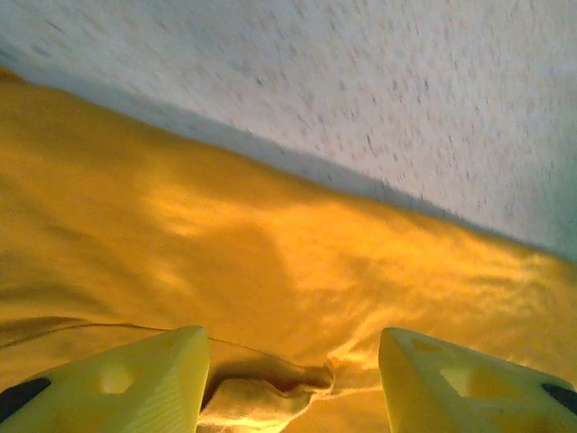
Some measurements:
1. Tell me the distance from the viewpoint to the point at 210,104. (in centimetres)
17 centimetres.
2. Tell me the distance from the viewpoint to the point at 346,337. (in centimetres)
22 centimetres.
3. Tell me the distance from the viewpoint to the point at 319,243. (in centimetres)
19 centimetres.
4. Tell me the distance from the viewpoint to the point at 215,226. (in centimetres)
17 centimetres.
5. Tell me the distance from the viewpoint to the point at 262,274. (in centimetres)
19 centimetres.
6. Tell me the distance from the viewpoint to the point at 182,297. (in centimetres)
17 centimetres.
